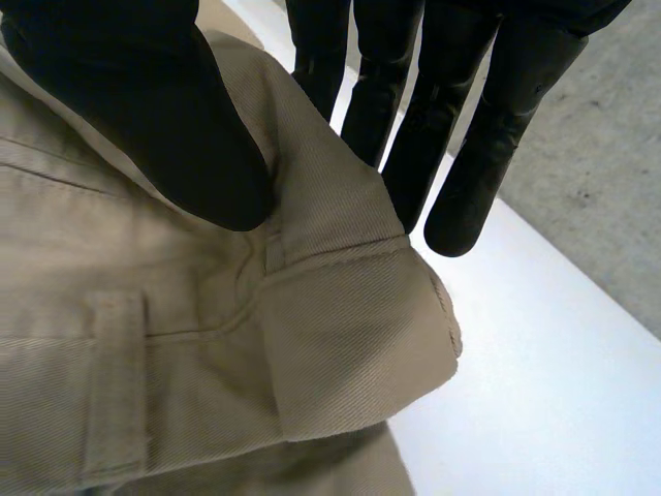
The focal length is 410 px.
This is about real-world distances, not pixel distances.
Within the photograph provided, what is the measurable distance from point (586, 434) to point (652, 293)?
1.163ft

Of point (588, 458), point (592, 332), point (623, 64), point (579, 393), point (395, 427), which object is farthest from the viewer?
point (623, 64)

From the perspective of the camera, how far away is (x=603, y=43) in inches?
19.76

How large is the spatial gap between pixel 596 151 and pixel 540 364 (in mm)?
361

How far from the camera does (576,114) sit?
0.53 m

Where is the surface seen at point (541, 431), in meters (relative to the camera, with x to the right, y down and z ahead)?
(0.131, 0.114, 0.246)

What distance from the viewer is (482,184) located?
114 mm

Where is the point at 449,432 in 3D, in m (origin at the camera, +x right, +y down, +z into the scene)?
(0.063, 0.096, 0.206)

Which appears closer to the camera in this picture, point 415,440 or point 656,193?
point 415,440

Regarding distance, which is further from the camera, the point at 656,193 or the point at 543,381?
the point at 656,193

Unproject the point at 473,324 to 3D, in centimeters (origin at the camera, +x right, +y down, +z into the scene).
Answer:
(10.6, 5.8, 29.3)

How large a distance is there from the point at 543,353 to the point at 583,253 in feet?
1.01

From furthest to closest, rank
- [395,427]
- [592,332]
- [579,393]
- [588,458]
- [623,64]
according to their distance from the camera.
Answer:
[623,64]
[592,332]
[579,393]
[588,458]
[395,427]

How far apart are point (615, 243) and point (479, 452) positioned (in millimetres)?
456

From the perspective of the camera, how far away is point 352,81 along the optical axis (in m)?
0.64

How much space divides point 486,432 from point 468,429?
0.01 meters

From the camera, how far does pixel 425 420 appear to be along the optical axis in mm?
204

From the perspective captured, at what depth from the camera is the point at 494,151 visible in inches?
4.41

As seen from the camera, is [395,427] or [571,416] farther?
[571,416]

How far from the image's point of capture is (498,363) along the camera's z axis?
0.899ft

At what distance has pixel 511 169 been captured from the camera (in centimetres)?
59.2

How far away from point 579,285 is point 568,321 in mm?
136

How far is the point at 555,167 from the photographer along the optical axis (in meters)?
0.56
